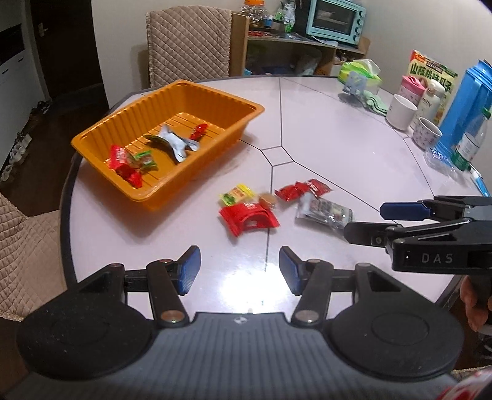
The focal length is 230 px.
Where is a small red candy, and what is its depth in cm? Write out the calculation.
Pixel: (241, 217)
Opposite edges: (245, 203), (252, 229)
Size in pixels = √((252 - 245)² + (229 - 203)²) = 27 px
True size ≈ 3.4 cm
Distance = focal length · true size / size in pixels = 230 · 3.4 / 27 = 29.0 cm
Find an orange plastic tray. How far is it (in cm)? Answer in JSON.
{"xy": [183, 104], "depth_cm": 46.2}
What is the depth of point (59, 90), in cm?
203.6
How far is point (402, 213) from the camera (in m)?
0.188
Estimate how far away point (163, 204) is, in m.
0.315
